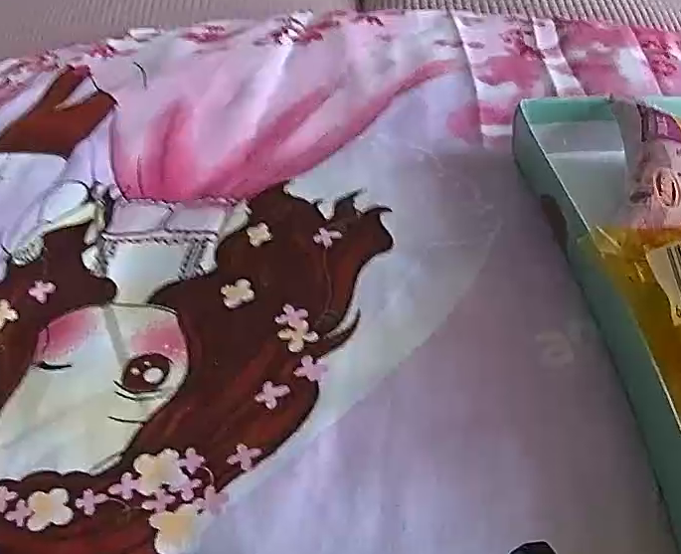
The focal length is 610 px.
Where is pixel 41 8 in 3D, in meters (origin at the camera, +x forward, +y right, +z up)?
(0.542, -0.296, 0.295)

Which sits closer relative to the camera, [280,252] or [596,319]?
[596,319]

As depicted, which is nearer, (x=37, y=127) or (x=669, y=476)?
(x=669, y=476)

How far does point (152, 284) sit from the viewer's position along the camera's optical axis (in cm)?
24.5

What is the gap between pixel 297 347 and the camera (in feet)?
0.710

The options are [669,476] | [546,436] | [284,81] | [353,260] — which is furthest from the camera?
[284,81]

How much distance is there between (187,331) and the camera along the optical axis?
226 mm

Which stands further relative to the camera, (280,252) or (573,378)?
(280,252)

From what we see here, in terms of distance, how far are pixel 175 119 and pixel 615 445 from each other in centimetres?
26.6

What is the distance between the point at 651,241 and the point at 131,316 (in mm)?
194

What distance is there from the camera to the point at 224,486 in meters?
0.182

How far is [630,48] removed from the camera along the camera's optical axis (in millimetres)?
348

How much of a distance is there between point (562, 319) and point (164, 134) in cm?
21.7

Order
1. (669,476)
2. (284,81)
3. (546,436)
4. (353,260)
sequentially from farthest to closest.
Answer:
1. (284,81)
2. (353,260)
3. (546,436)
4. (669,476)

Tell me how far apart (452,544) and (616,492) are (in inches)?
2.21

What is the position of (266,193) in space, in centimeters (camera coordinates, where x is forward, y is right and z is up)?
(27.5, -3.3, 3.8)

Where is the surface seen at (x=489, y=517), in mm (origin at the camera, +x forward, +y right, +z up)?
(169, 47, -70)

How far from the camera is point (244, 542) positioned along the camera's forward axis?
169mm

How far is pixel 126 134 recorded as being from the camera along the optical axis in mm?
313

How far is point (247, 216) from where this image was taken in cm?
26.6

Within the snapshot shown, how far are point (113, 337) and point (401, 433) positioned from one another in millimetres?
118

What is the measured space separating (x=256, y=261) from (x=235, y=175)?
2.34 inches

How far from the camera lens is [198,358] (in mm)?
217
